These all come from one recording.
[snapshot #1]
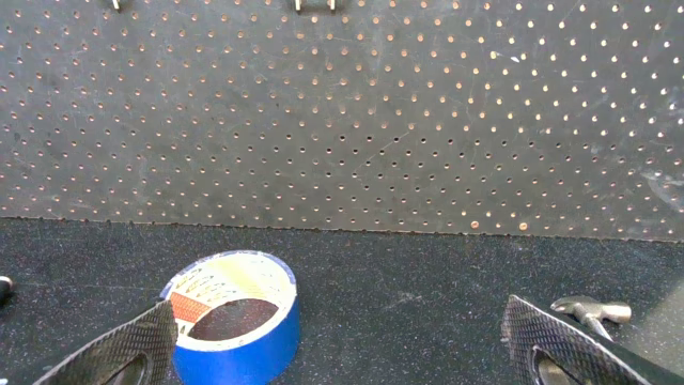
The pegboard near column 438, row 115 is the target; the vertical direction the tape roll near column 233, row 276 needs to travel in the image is up.
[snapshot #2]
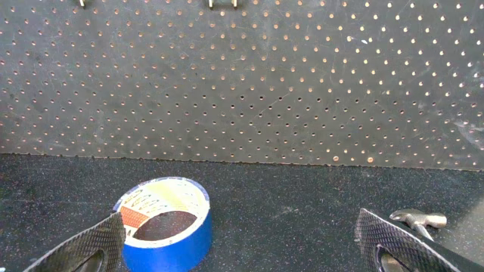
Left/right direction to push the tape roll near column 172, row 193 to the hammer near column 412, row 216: right.
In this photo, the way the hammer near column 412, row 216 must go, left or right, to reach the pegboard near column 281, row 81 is left.
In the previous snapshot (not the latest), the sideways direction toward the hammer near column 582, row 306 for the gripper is right.
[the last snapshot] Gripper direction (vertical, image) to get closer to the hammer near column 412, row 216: down.
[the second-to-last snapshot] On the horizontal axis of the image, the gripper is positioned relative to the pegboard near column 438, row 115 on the left.
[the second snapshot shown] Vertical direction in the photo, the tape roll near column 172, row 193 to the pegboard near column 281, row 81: up.
